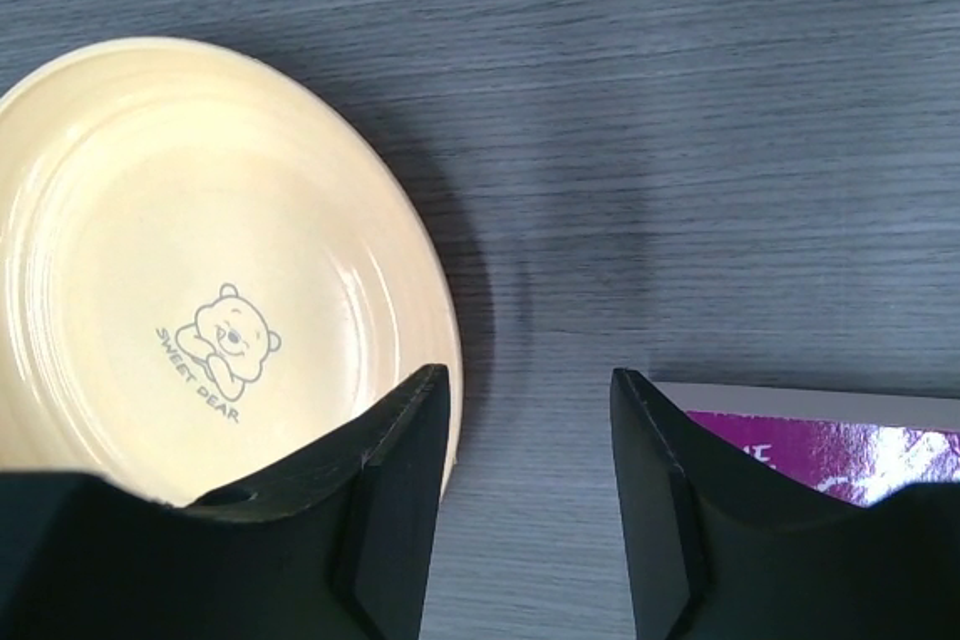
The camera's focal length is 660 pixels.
Question: Am I, at my fingertips, closer than 3.1 in to the yellow plate located at column 225, row 282? True or false?
Answer: false

